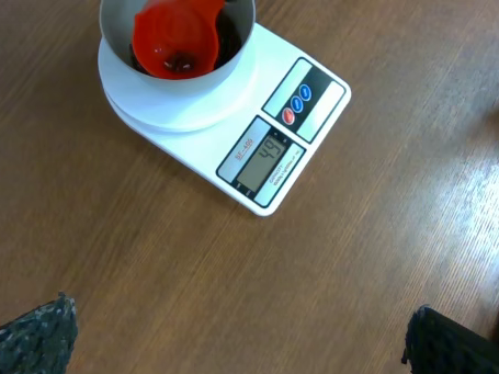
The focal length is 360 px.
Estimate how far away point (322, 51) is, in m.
0.365
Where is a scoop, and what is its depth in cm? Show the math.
Location: (174, 37)
Opposite edges: (133, 40), (217, 40)
Apparent size = 217 - 133 = 84 px
Real size ≈ 5.8 cm
Depth = focal length * real size / apparent size = 360 * 5.8 / 84 = 24.9 cm
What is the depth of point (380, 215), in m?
0.330
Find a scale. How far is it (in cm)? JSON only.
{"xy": [242, 129], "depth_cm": 32.1}
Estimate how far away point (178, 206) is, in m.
0.328
